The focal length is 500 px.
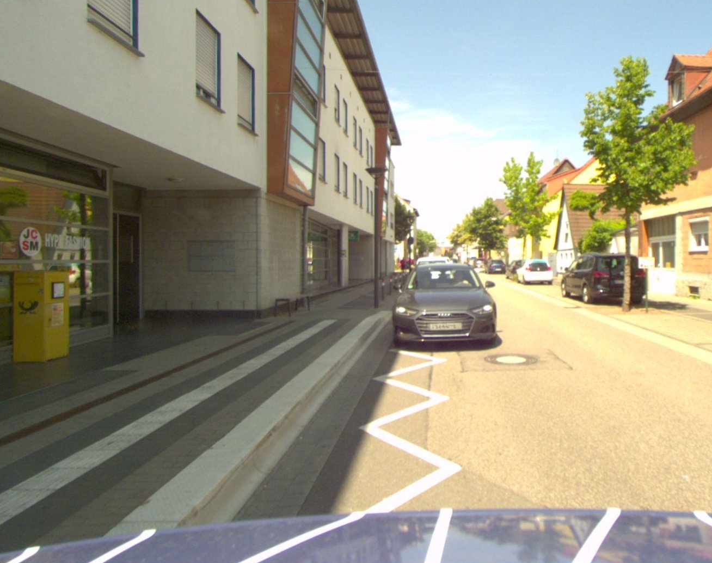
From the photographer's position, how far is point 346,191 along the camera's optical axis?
2241cm

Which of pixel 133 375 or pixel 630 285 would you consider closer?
pixel 133 375

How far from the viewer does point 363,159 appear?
26.8 metres

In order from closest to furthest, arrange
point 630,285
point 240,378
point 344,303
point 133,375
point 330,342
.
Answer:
1. point 240,378
2. point 133,375
3. point 330,342
4. point 630,285
5. point 344,303

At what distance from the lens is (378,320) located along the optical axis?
1263 centimetres

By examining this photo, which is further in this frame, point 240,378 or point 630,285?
point 630,285

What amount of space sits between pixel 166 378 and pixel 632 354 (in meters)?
7.34

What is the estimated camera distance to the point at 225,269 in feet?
39.9

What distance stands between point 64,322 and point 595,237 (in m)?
24.0

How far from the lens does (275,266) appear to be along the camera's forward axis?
13012mm

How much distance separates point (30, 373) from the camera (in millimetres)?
7442

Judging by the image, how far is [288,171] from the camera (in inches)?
485

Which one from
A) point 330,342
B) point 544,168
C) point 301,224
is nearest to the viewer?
point 330,342

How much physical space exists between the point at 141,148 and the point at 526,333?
7.99 meters

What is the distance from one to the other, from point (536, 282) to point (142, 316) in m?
20.5

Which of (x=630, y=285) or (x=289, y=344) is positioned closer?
(x=289, y=344)

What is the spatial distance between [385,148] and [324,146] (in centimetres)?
1406

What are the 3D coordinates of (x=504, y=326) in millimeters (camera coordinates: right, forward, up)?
(3703, 11666, -1112)

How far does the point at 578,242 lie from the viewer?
30864 mm

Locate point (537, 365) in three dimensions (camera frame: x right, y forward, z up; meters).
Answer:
(2.88, 7.42, -1.32)

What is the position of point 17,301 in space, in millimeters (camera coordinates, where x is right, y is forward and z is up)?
(-4255, 7415, -234)

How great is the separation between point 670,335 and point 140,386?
32.9ft

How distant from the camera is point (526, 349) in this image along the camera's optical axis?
880 centimetres
